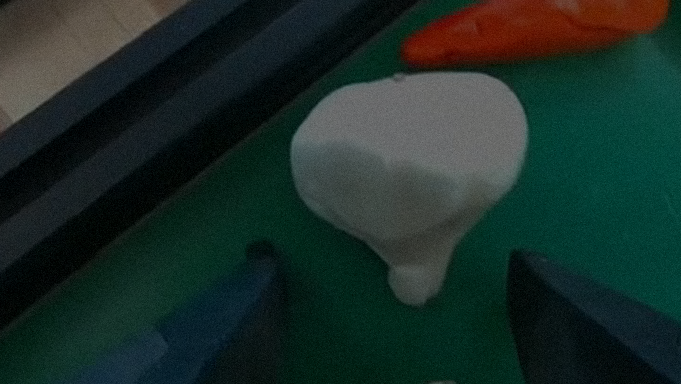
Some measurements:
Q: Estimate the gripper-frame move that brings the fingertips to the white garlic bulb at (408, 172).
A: 0 millimeters right, 23 millimeters up, 10 millimeters back.
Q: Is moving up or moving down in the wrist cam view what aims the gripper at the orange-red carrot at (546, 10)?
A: Up.
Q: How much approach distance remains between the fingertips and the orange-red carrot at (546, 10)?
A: About 25 millimeters.
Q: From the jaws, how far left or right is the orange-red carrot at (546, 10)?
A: 29 millimeters right.
